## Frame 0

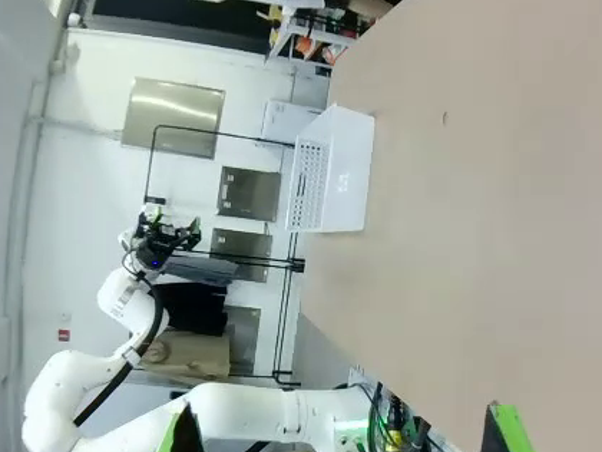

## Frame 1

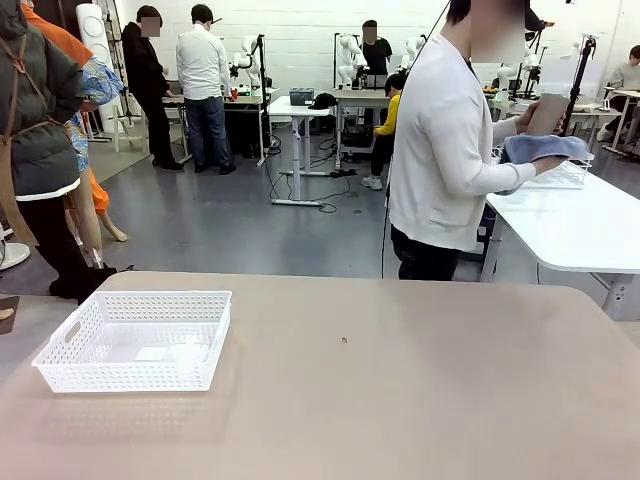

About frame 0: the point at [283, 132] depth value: 412.6 centimetres
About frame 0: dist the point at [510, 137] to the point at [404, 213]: 23.8 centimetres
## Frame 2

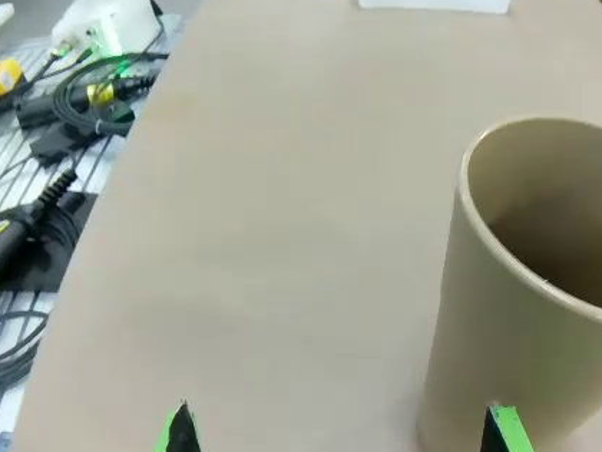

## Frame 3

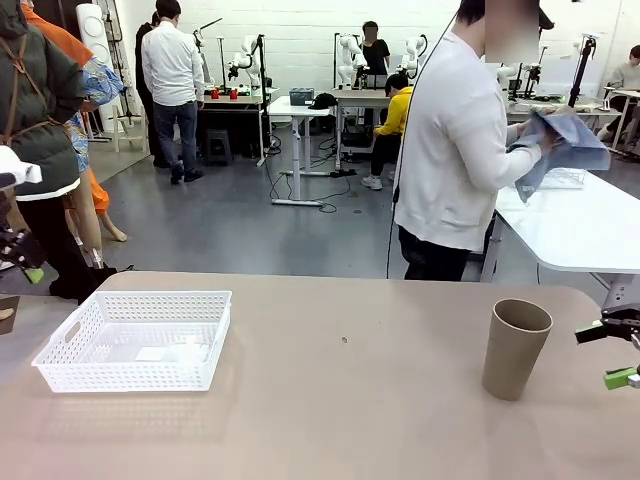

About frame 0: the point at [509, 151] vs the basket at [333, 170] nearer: the point at [509, 151]
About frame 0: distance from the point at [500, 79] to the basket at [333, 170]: 35.8 centimetres
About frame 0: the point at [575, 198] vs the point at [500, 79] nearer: the point at [575, 198]
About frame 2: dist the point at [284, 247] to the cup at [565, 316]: 23.7 centimetres
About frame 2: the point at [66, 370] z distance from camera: 27.5 centimetres
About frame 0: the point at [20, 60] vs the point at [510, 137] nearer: the point at [510, 137]
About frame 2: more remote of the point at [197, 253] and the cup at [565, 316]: the point at [197, 253]
